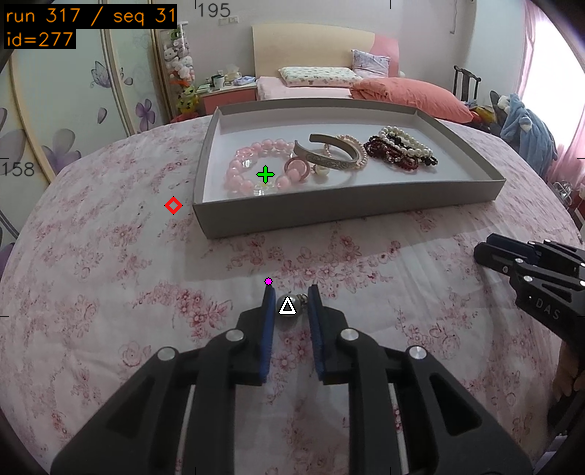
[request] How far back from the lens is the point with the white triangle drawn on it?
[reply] 117 millimetres.
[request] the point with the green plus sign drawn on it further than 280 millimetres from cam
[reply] No.
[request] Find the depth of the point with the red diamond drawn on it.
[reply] 179 millimetres.
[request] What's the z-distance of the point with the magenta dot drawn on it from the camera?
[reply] 135 millimetres.
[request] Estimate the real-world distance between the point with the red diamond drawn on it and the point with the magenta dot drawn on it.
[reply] 116 millimetres.
